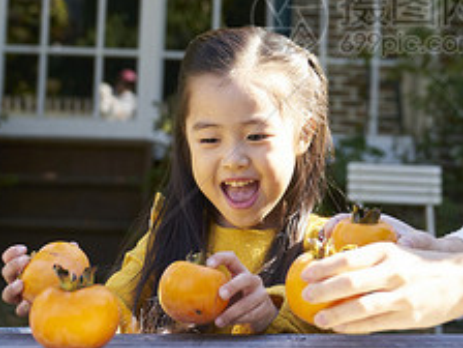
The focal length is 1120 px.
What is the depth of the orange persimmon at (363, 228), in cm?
138.1
